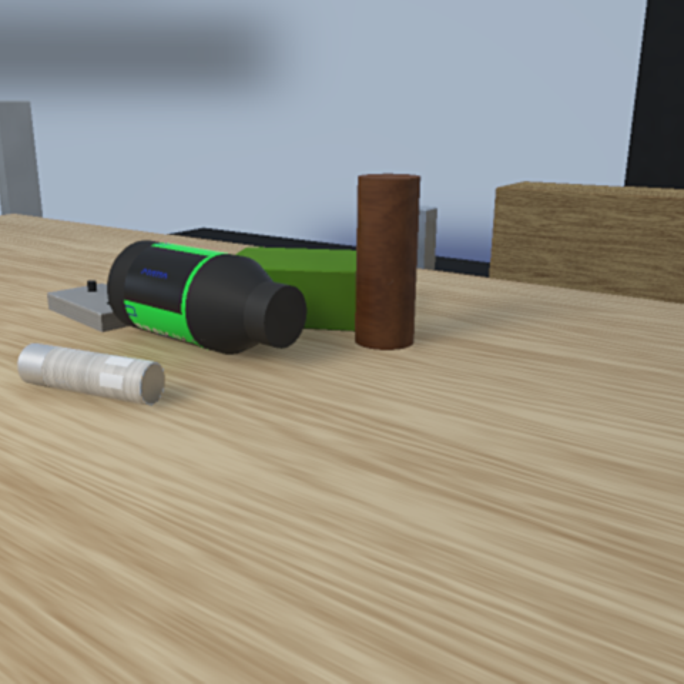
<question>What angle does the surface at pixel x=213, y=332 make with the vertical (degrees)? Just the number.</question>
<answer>20</answer>
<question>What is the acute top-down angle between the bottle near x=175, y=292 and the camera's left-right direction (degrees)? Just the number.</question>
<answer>38</answer>
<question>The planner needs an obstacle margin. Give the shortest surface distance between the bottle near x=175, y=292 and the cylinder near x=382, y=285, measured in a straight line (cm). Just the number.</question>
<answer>3.4</answer>
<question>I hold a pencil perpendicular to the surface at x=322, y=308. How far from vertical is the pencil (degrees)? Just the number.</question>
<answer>90</answer>
